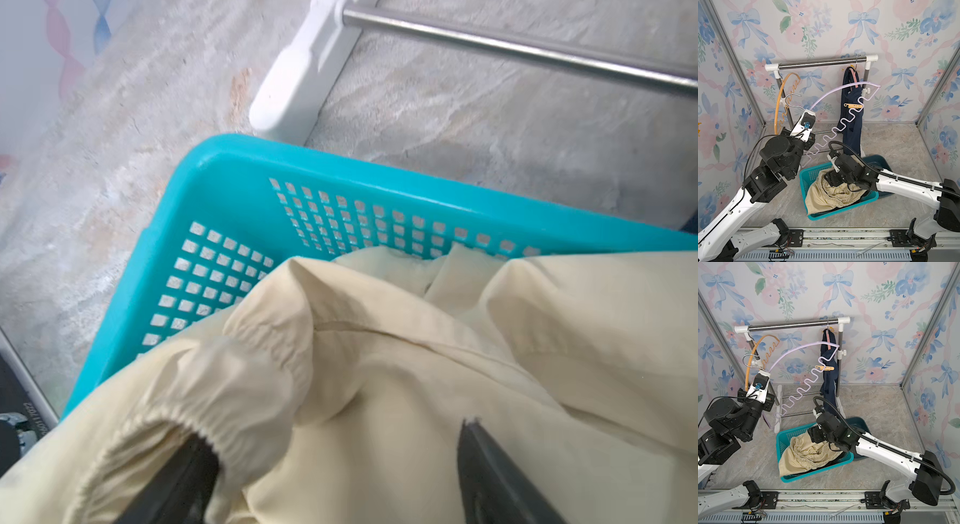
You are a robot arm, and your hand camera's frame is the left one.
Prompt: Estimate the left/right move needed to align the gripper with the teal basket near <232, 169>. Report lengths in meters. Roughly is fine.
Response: Left 0.07m.

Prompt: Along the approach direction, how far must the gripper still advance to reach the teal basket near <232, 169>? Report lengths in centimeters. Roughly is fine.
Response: 14cm.

